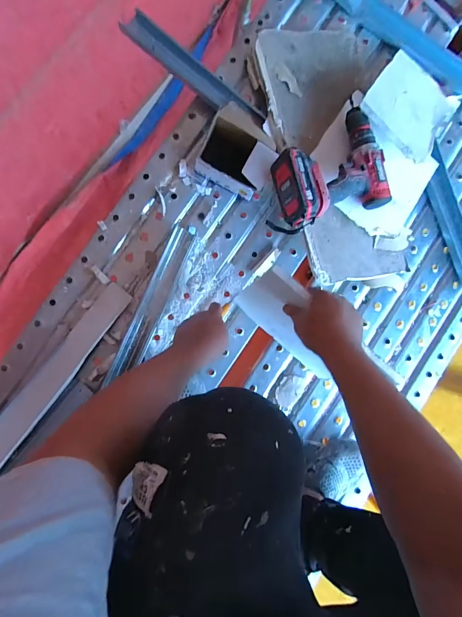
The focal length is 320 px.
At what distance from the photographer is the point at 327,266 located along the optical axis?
0.648 metres

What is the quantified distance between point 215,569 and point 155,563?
0.048 m

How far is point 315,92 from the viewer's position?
2.190ft

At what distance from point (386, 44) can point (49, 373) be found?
100.5 centimetres

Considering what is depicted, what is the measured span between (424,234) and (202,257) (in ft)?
1.676

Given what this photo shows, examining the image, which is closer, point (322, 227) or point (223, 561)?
point (223, 561)

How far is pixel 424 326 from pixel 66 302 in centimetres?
77.6

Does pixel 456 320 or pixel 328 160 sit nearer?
pixel 328 160

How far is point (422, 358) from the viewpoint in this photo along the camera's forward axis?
0.749 metres

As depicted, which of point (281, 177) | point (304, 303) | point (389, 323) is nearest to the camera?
point (304, 303)

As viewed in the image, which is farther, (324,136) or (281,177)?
(324,136)

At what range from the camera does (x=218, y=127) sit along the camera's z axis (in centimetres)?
60.3

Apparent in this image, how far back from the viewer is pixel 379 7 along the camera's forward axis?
2.337 feet

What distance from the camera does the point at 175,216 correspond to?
663mm

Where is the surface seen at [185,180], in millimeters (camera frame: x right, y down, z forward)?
(-91, -258, 656)

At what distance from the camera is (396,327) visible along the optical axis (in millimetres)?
734

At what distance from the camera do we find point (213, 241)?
2.214ft

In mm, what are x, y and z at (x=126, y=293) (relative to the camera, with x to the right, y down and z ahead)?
(-208, -30, 646)

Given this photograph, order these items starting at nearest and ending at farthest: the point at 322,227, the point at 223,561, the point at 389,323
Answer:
1. the point at 223,561
2. the point at 322,227
3. the point at 389,323

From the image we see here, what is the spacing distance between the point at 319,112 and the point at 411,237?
338 millimetres

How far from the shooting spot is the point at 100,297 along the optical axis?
2.072 feet

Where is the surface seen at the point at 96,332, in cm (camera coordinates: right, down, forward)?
(-25.9, 4.6, 62.5)

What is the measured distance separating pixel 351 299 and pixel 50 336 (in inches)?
24.74
